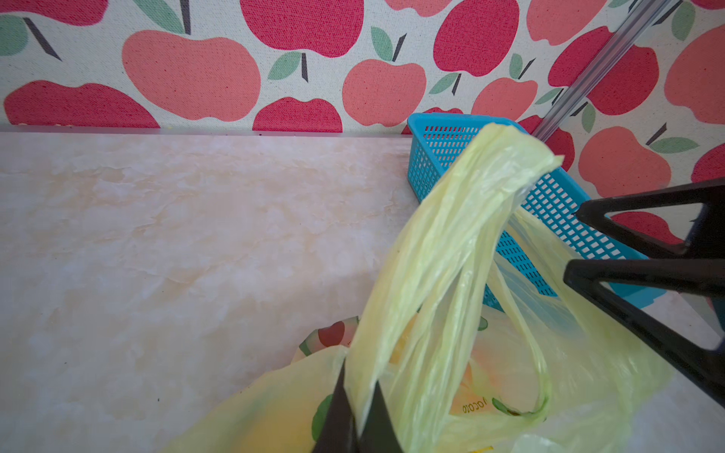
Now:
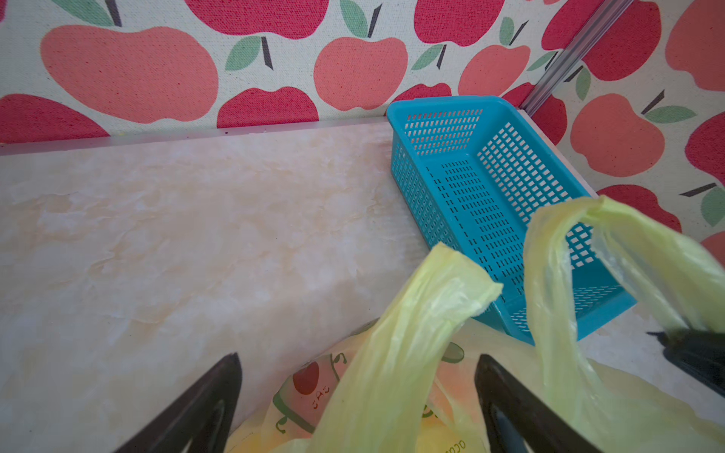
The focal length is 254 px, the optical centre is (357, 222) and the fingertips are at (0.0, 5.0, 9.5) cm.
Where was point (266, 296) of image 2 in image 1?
[287, 273]
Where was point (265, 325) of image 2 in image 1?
[285, 298]
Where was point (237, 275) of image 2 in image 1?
[262, 251]
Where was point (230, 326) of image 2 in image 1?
[253, 295]
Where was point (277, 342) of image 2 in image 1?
[295, 315]
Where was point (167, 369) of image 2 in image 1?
[192, 325]
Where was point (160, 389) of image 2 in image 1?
[185, 342]
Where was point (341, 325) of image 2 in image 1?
[356, 306]
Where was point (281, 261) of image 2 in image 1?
[303, 243]
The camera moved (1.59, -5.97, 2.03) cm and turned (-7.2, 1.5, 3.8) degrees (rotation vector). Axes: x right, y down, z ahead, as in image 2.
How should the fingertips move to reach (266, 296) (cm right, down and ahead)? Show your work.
Same point in image 1: (287, 273)
Lens distortion: small
Corrected for the turn = (287, 273) rotated by (7.2, -1.5, -3.8) degrees = (284, 245)
Parallax in y = 245 − 296 = -51 px
Pixels from centre = 245 − 222 = 23 px
Depth = (focal length × move down − pixels from centre × move ahead) ÷ parallax = (254 × (-5.97) − 23 × 2.03) ÷ (-51) = (-1516.38 − 46.69) ÷ (-51) = -1563.07 ÷ (-51) = 30.6 cm
Right of the camera ≈ -11.0 cm
Down from the camera ≈ 8.4 cm
From the fingertips = (right, down, depth) − fingertips = (-11.0, 8.4, 30.6) − (0.0, 5.0, 9.5) = (-11.0, 3.4, 21.1) cm
Is that point where the fingertips would close? no
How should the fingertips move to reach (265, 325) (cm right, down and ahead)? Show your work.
Same point in image 1: (285, 298)
Lens distortion: small
Corrected for the turn = (285, 298) rotated by (7.2, -1.5, -3.8) degrees = (284, 269)
Parallax in y = 269 − 325 = -56 px
Pixels from centre = 269 − 222 = 47 px
Depth = (focal length × move down − pixels from centre × move ahead) ÷ parallax = (254 × (-5.97) − 47 × 2.03) ÷ (-56) = (-1516.38 − 95.41) ÷ (-56) = -1611.79 ÷ (-56) = 28.8 cm
Right of the camera ≈ -10.5 cm
Down from the camera ≈ 11.0 cm
From the fingertips = (right, down, depth) − fingertips = (-10.5, 11.0, 28.8) − (0.0, 5.0, 9.5) = (-10.5, 6.0, 19.3) cm
Is that point where the fingertips would close? no
